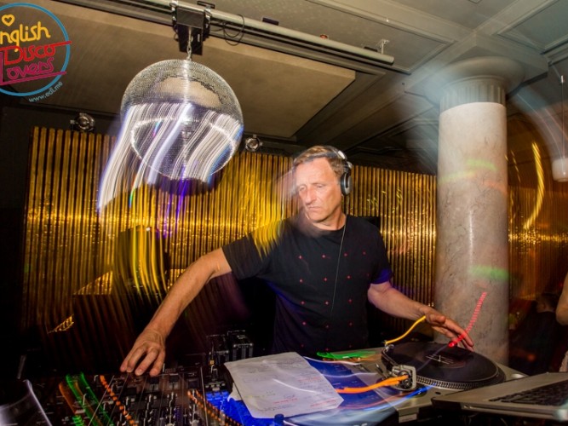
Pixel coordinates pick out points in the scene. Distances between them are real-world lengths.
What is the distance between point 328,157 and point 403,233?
3206 mm

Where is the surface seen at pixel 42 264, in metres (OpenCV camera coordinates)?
(-2.42, 0.52, 3.57)

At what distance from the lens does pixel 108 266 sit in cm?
377

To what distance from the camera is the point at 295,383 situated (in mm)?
1004

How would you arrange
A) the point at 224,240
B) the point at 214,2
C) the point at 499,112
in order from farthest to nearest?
the point at 224,240 > the point at 499,112 > the point at 214,2

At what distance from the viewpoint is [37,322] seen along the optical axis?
11.5 feet

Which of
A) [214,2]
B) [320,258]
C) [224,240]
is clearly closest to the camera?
[320,258]

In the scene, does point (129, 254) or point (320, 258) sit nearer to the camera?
point (320, 258)

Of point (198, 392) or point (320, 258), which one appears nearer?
point (198, 392)

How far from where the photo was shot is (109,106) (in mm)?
4918

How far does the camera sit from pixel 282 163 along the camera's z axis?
14.3 ft

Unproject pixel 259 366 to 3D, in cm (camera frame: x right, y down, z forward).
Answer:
(-8, 51, 113)

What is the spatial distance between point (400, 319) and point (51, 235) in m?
4.57

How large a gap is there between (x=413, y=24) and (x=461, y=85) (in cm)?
101

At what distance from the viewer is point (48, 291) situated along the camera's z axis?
11.7 ft

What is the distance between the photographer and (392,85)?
3.98 m

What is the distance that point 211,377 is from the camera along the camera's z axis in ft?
3.59

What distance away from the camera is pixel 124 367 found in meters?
1.08

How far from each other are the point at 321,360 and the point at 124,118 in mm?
1832

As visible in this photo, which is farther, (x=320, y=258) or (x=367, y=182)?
(x=367, y=182)

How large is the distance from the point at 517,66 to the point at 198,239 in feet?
12.5

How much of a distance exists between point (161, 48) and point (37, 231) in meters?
2.22

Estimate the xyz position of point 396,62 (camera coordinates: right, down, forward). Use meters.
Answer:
(1.17, -1.56, 3.41)
